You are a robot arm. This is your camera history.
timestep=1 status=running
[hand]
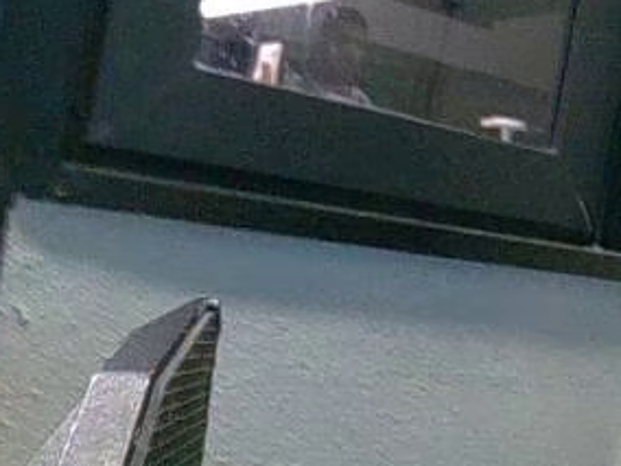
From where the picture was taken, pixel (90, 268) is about 0.56 m away.
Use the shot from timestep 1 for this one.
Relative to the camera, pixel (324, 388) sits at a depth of 0.67 m.
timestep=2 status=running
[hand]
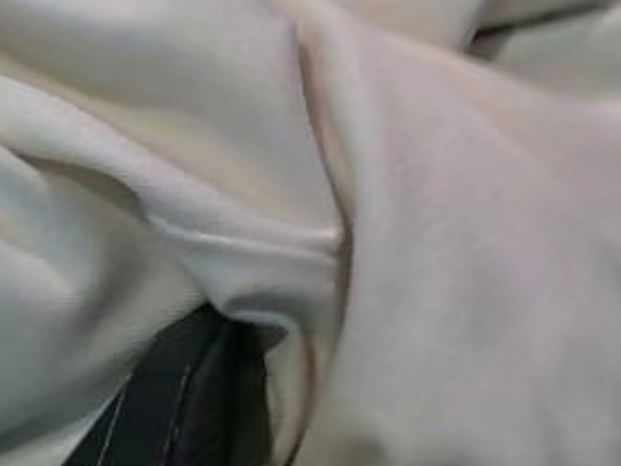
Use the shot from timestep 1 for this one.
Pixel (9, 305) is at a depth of 0.54 m.
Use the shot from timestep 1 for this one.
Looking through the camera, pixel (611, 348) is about 0.79 m away.
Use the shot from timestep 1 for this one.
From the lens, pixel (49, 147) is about 0.53 m away.
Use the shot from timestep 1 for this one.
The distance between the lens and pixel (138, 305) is 0.58 m.
